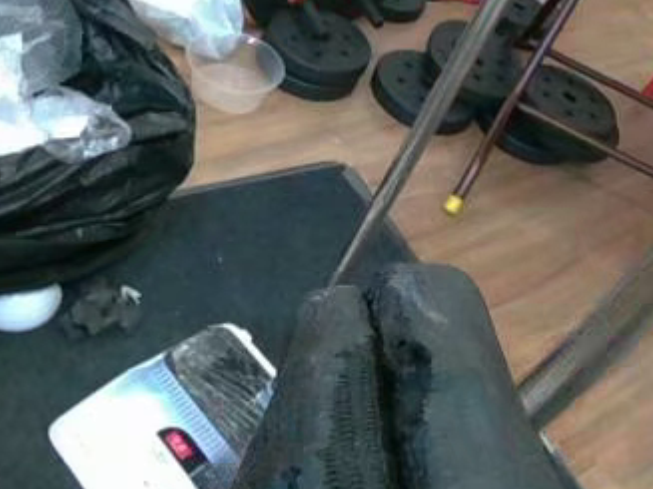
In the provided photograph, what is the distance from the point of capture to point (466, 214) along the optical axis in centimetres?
129.6

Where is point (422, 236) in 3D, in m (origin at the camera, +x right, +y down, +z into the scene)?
(0.148, -0.014, 1.231)

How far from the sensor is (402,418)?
2.86 inches

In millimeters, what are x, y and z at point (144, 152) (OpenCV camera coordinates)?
(-206, -106, 920)

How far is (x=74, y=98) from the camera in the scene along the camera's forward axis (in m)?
0.933

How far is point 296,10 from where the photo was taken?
4.571 feet

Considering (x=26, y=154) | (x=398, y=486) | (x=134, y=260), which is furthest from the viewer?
(x=134, y=260)

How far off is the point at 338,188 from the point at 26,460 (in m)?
0.593

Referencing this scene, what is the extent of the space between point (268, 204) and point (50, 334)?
1.195ft

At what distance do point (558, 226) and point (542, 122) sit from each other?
0.176 metres

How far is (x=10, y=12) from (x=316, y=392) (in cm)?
95.1

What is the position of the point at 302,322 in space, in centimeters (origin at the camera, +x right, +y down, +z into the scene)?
(-0.3, 0.9, 9.6)

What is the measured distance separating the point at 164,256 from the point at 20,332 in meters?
0.201

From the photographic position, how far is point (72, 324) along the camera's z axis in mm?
939

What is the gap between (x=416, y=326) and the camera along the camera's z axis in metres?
0.081

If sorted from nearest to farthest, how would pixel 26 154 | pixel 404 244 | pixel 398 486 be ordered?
pixel 398 486 → pixel 26 154 → pixel 404 244

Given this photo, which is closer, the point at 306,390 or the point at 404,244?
the point at 306,390

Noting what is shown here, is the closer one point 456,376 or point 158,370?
point 456,376

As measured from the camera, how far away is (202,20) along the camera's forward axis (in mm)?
1301

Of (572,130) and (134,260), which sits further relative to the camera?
(572,130)

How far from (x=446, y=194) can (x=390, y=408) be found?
1254mm

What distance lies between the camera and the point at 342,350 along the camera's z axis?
3.24 inches

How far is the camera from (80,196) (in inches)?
34.87
